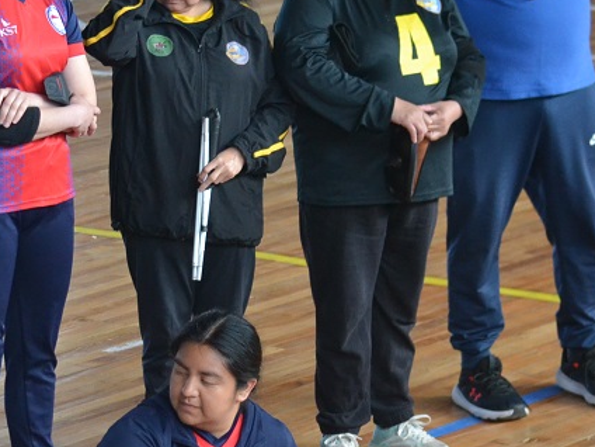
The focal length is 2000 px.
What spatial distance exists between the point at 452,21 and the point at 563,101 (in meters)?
0.55

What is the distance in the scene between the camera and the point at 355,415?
6192 millimetres

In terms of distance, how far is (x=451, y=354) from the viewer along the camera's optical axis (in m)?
7.35

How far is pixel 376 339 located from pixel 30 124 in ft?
5.03

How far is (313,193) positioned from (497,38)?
34.0 inches

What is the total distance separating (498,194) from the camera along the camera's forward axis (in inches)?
258

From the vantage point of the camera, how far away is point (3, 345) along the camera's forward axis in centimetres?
562

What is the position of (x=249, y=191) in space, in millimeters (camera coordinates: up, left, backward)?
(93, 142, -5876)

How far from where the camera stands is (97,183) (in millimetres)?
9686

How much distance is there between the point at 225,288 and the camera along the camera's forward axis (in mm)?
5901

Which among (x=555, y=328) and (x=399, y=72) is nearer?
(x=399, y=72)

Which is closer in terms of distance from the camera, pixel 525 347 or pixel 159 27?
pixel 159 27

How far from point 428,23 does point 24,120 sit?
1.37 metres

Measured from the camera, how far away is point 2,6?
210 inches

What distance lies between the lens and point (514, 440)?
651 centimetres

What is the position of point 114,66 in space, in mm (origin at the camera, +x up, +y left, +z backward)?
(454, 531, -5781)

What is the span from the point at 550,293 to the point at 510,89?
179 centimetres

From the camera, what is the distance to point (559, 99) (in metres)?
6.48

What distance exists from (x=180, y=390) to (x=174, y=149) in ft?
4.01

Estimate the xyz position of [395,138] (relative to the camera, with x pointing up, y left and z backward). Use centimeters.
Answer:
(25, -29, -598)

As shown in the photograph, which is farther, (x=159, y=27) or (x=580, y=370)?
(x=580, y=370)
